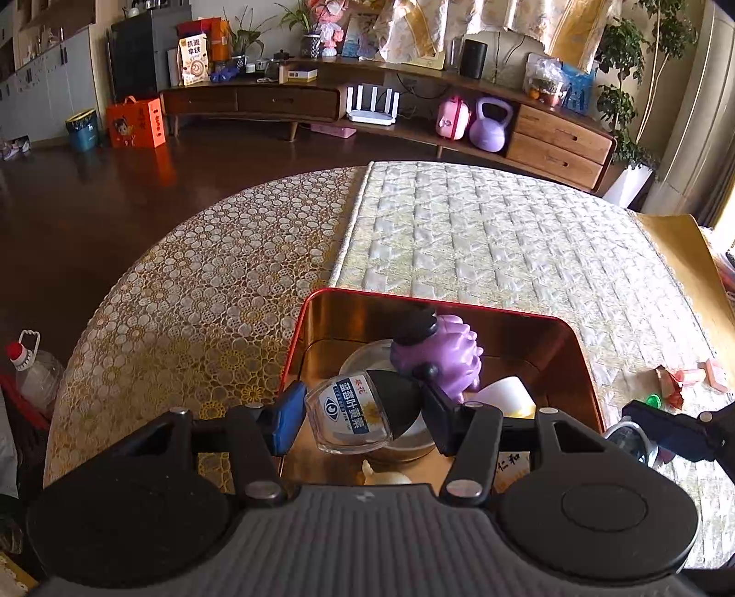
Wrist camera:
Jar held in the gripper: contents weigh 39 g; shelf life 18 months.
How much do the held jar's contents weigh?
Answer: The held jar's contents weigh 39 g.
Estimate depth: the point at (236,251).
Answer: 32.3 cm
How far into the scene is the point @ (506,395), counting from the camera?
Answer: 17.8 cm
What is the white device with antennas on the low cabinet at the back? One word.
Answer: Router
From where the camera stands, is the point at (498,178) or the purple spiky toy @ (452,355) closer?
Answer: the purple spiky toy @ (452,355)
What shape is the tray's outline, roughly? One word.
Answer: Rectangular
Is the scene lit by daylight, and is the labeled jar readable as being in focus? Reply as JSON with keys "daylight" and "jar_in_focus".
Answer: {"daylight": true, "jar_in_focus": true}
